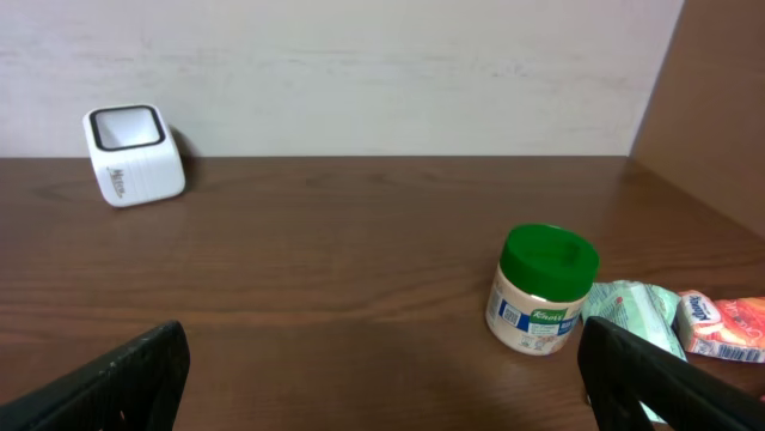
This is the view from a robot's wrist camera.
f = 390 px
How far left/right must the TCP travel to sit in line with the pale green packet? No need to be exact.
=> Right 198 mm.
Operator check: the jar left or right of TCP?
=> Right.
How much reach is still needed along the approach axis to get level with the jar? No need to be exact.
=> 156 mm.
